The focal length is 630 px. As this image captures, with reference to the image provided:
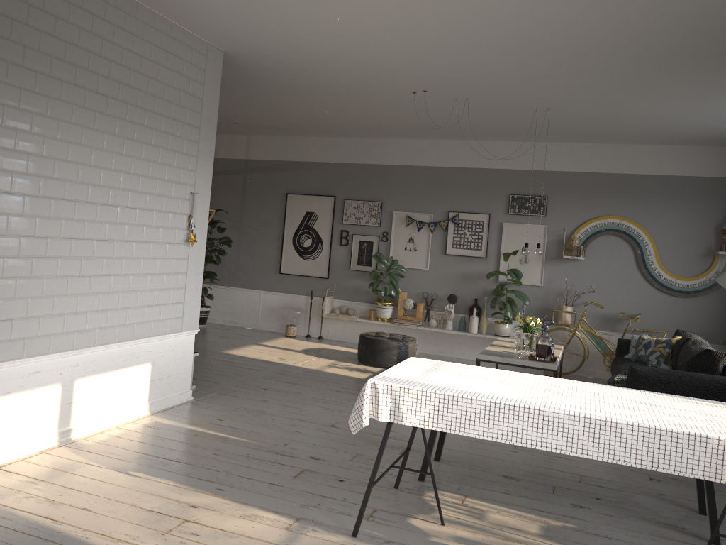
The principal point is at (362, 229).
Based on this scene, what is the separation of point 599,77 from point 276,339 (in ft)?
18.3

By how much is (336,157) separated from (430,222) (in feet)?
5.81

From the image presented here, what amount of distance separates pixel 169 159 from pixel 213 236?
17.5 ft

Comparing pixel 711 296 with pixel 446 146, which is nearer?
pixel 711 296

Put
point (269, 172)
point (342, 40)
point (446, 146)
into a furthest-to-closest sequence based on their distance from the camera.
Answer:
point (269, 172) → point (446, 146) → point (342, 40)

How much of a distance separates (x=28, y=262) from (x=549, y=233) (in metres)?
6.39

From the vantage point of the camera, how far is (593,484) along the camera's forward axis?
4113 mm

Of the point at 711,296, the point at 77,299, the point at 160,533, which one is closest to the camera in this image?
the point at 160,533

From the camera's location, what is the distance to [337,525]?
3.20 metres

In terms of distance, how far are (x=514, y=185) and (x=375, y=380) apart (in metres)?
5.92

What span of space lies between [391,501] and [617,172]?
591 centimetres

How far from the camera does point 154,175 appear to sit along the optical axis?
4682 mm

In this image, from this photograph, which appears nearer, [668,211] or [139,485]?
[139,485]

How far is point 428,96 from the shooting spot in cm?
639

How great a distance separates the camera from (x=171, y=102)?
482cm

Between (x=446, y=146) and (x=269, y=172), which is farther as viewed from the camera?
(x=269, y=172)

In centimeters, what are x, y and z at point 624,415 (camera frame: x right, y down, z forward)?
(115, 82, 277)

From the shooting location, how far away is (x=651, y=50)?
4.49 meters

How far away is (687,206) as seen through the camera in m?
7.75

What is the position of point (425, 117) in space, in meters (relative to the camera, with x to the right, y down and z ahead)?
(0.74, -1.33, 7.43)

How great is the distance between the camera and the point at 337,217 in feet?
30.6

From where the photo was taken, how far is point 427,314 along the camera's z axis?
876 centimetres

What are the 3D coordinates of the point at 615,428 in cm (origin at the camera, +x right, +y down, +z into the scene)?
(107, 84, 267)
